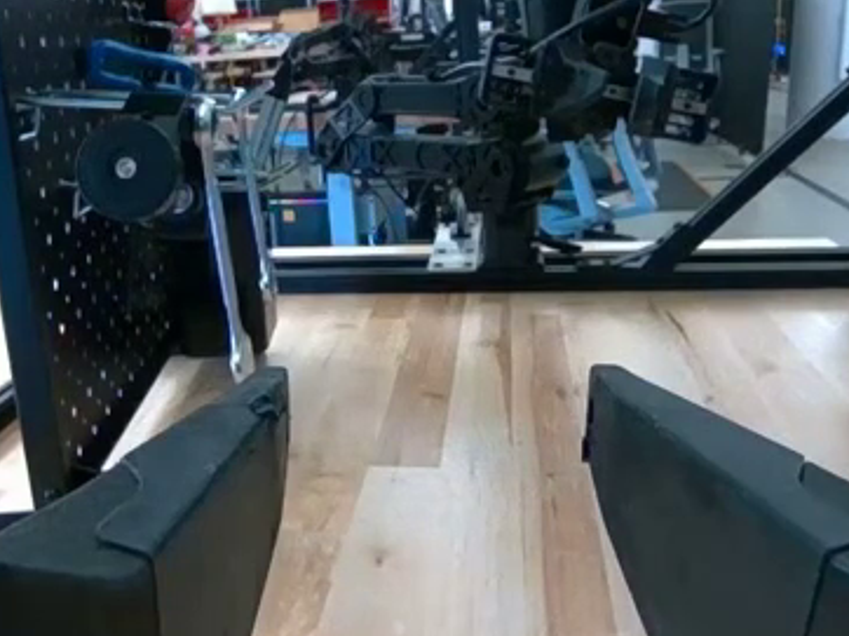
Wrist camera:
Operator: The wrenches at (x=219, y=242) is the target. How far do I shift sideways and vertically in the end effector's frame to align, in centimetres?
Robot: Move 8.5 centimetres to the left and 5.5 centimetres down.
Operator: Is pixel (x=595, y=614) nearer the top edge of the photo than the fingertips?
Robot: No.
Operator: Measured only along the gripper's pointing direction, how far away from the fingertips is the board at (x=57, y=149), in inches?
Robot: 11.0 inches more.
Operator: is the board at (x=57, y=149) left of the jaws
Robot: yes
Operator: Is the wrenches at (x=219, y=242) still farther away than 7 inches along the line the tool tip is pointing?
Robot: yes
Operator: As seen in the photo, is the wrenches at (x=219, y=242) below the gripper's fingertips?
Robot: No.
